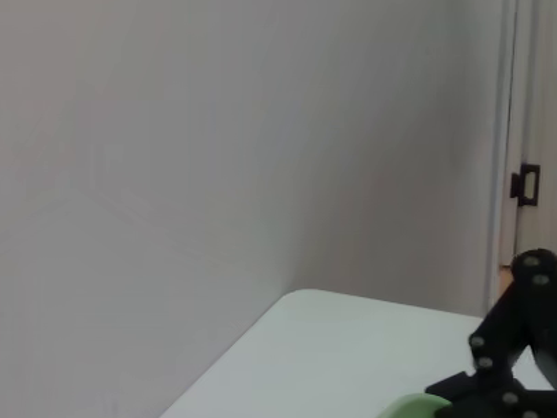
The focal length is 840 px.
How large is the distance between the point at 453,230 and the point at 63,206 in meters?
0.96

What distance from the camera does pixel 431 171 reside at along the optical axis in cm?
119.5

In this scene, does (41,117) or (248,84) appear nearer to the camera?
(41,117)

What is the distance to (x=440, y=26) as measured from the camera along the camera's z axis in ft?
3.71

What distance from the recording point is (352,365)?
2.209ft

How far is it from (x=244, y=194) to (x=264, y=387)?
161 mm

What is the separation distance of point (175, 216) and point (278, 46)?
195 mm

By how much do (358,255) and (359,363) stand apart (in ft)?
1.02

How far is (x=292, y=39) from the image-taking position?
740 mm

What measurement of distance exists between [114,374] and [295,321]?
222 millimetres

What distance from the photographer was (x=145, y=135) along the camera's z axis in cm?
55.9

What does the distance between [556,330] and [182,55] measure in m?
0.40

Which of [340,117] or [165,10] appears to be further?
[340,117]

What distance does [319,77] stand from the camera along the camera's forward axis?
2.637ft

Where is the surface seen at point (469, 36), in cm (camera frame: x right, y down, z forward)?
(28.0, -25.3, 126.9)

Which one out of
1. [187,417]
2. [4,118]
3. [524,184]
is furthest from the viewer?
[524,184]

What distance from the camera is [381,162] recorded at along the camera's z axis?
100.0cm

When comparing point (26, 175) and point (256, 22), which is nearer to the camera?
point (26, 175)

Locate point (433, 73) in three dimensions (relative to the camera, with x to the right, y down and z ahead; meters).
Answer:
(0.205, -0.179, 1.137)

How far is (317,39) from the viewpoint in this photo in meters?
0.79

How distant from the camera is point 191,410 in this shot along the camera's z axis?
2.066ft

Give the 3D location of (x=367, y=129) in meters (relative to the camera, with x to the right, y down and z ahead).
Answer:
(0.099, -0.088, 0.945)

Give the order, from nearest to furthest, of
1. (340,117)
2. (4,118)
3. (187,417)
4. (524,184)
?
1. (4,118)
2. (187,417)
3. (340,117)
4. (524,184)
